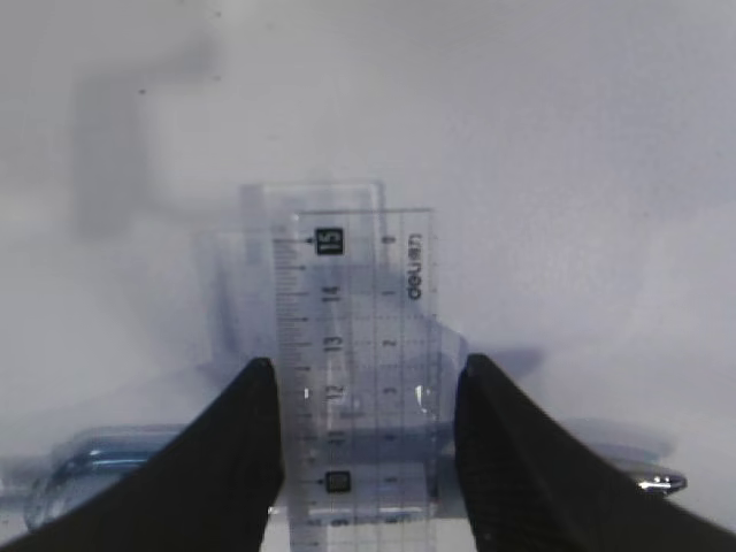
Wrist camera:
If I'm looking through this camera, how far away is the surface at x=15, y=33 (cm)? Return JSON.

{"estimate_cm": 10.9}

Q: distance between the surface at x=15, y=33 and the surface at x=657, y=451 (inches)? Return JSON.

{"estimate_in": 6.3}

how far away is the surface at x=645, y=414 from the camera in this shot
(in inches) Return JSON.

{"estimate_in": 5.0}

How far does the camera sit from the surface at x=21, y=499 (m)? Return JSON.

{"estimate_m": 0.125}

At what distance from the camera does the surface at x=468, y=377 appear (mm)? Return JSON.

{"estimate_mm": 108}

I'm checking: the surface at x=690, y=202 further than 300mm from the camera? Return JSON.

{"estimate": false}

